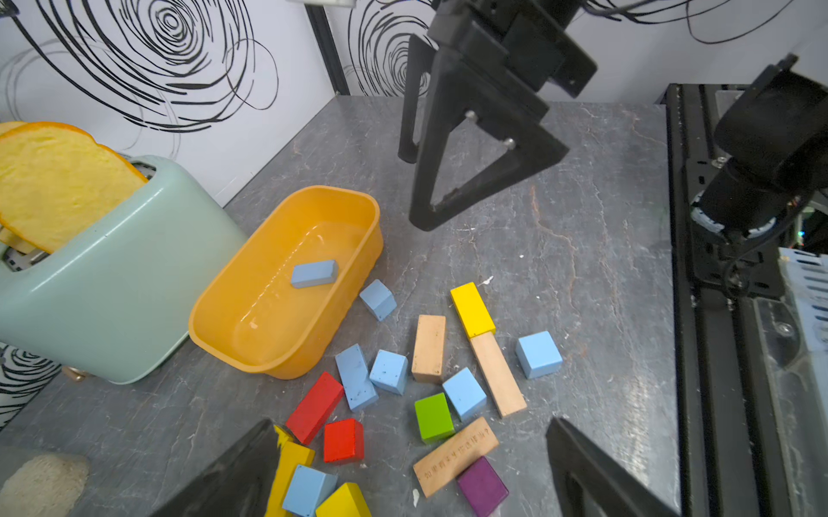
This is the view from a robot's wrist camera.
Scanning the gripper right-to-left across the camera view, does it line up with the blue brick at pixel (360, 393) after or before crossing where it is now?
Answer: After.
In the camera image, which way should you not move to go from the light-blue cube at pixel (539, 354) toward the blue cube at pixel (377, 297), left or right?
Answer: Right.
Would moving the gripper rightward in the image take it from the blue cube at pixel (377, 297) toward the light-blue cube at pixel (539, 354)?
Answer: Yes.
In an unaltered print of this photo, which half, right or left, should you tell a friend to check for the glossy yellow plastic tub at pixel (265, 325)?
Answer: Left.
